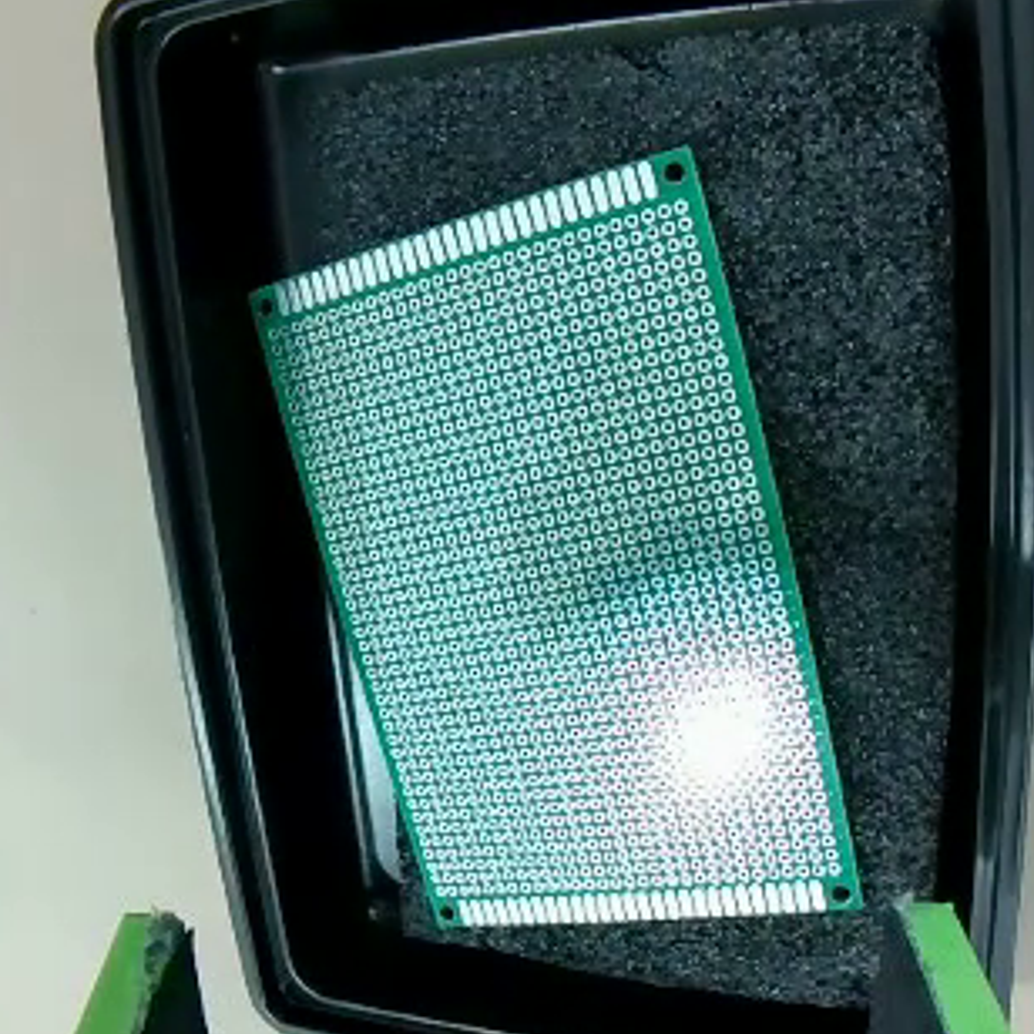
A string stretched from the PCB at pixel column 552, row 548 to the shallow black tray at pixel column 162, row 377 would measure 69 mm.
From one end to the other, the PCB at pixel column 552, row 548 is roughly 122 mm.
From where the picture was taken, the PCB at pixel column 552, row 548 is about 191 mm away.
